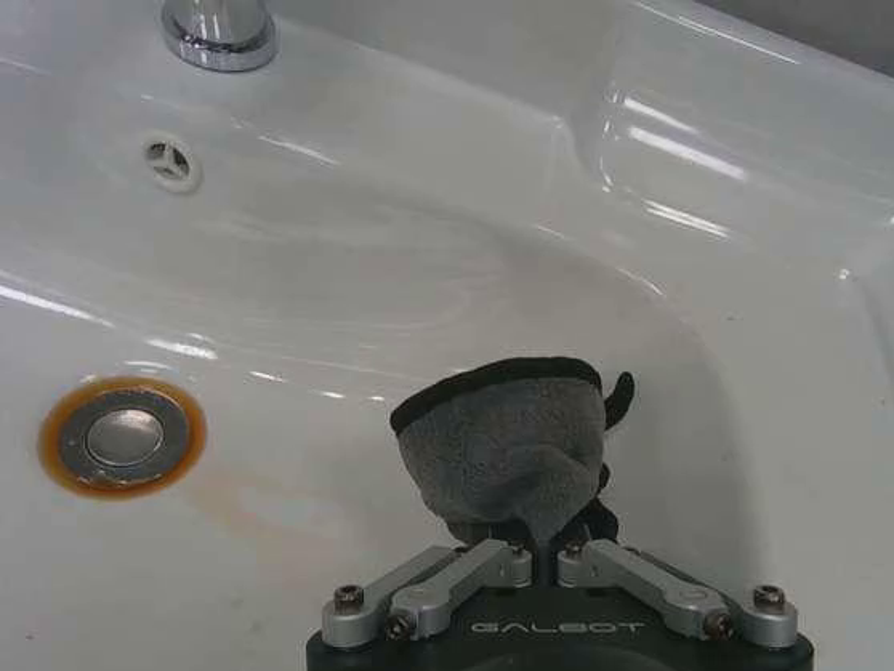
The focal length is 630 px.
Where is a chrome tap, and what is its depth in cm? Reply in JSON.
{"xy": [218, 34], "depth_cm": 28.1}
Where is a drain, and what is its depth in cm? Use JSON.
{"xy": [124, 437], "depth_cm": 30.7}
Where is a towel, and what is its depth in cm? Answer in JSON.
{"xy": [505, 450], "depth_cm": 19.2}
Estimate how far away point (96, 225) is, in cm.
30.0
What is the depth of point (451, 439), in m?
0.200
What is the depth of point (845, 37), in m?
0.325
